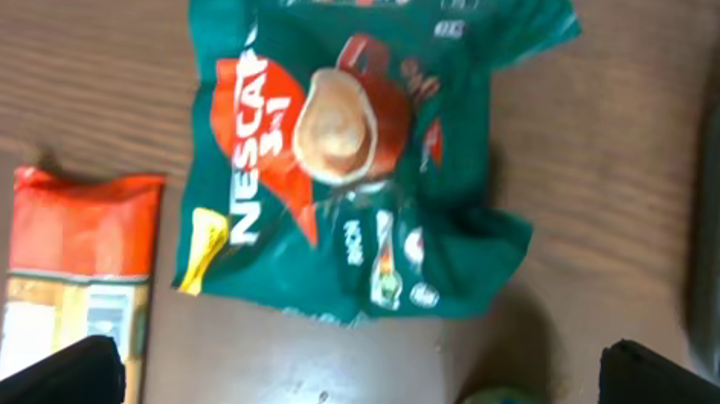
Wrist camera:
The scene depth at the spot at <610, 191> is 325mm.
Of the spot at <620, 378> and the spot at <102, 112>, the camera is farther from the spot at <102, 112>.
Measured from the camera, the spot at <46, 151> is 337mm away.
From the spot at <194, 240> to the spot at <46, 151> it is 127mm.
The 3D distance between the spot at <228, 224> and the spot at <345, 400> comes to 138mm.
